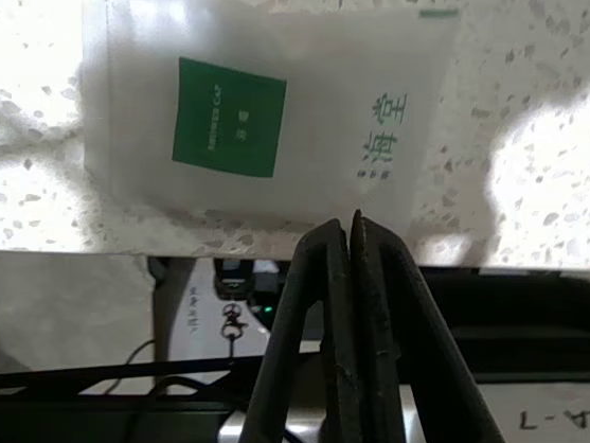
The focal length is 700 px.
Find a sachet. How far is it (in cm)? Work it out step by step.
Pixel: (266, 116)
Edges: (82, 75), (430, 128)
Span in pixels = √((430 − 82)² + (128 − 75)²) = 352 px
True span ≈ 9.6 cm
Distance = focal length × true span ÷ span in pixels = 700 × 9.6 ÷ 352 = 19.1 cm
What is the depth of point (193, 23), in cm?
17.0
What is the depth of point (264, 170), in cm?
18.9
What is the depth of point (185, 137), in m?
0.186
